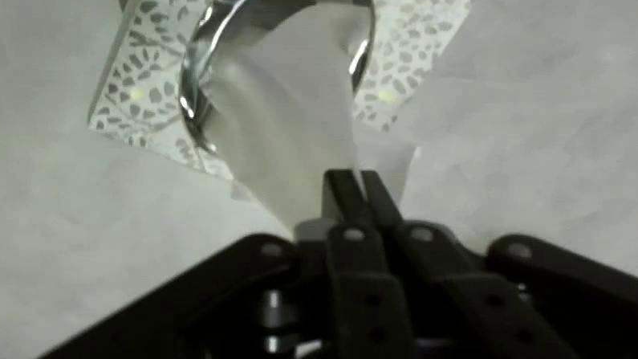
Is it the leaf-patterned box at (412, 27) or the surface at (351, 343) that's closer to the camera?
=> The surface at (351, 343)
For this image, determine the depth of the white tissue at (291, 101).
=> 7.3 inches
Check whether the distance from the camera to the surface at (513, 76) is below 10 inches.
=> No
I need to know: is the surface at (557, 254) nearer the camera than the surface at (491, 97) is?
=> Yes
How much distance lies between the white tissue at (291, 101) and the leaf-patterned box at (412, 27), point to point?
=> 2.6 inches
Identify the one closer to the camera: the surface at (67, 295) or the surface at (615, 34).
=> The surface at (615, 34)
